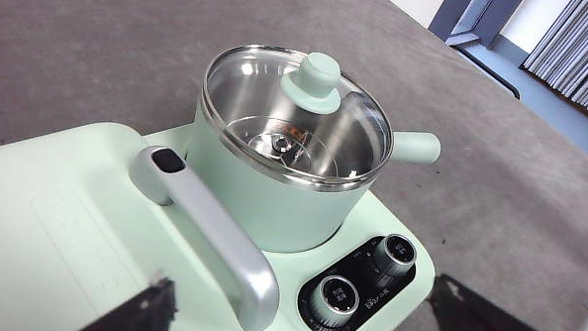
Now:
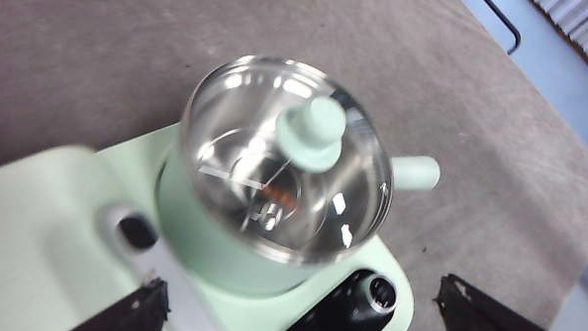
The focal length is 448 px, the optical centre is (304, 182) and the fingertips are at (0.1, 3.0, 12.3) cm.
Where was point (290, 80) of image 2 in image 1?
[290, 66]
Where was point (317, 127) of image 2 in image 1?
[316, 72]
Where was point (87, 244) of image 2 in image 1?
[126, 185]
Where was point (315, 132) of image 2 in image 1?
[315, 76]
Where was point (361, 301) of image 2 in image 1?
[381, 260]
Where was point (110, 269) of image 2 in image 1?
[145, 204]
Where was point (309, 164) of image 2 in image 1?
[313, 107]
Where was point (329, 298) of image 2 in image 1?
[349, 258]
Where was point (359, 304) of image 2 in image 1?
[380, 263]
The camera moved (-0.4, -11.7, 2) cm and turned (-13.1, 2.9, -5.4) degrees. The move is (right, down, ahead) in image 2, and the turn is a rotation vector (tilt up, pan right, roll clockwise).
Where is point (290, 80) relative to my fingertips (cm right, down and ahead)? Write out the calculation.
In image 1: (290, 66)
Lens distortion: small
With the camera's turn undone = (290, 66) rotated by (13.1, -2.9, 5.4) degrees = (282, -55)
Parallax in y = -55 − 80 = -135 px
Pixels from centre = -55 − 182 = -237 px
Depth = (focal length × move down − pixels from centre × move ahead) / parallax = (448 × (-11.7) − (-237) × 2) / (-135) = (-5241.6 − (-474)) / (-135) = -4767.6 / (-135) = 35.3 cm
Right of the camera = (x − centre x) × depth / focal length = (290 − 304) × 35.3 / 448 = -1.1 cm
Down from the camera = (y − centre y) × depth / focal length = (80 − 182) × 35.3 / 448 = -8.0 cm
From the fingertips = (right, down, depth) − fingertips = (-1.1, -8.0, 35.3) − (0.1, 3.0, 12.3) = (-1.2, -11.0, 23.0) cm
Between the fingers? no
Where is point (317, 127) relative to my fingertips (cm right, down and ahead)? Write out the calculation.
In image 1: (316, 72)
Lens distortion: small
With the camera's turn undone = (316, 72) rotated by (13.1, -2.9, 5.4) degrees = (310, -44)
Parallax in y = -44 − 127 = -171 px
Pixels from centre = -44 − 182 = -226 px
Depth = (focal length × move down − pixels from centre × move ahead) / parallax = (448 × (-11.7) − (-226) × 2) / (-171) = (-5241.6 − (-452)) / (-171) = -4789.6 / (-171) = 28.0 cm
Right of the camera = (x − centre x) × depth / focal length = (317 − 304) × 28.0 / 448 = 0.8 cm
Down from the camera = (y − centre y) × depth / focal length = (127 − 182) × 28.0 / 448 = -3.4 cm
From the fingertips = (right, down, depth) − fingertips = (0.8, -3.4, 28.0) − (0.1, 3.0, 12.3) = (0.7, -6.4, 15.7) cm
Between the fingers? no
